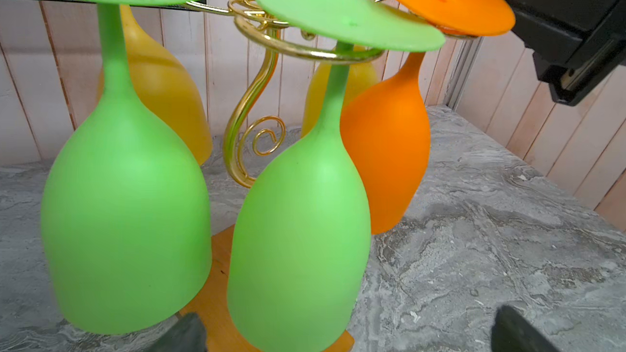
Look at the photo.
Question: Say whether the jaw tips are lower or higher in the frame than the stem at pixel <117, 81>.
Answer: Lower.

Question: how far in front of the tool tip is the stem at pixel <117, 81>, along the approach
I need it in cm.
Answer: 7.8 centimeters.

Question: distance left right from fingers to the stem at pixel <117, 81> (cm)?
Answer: Left: 10.3 centimeters.

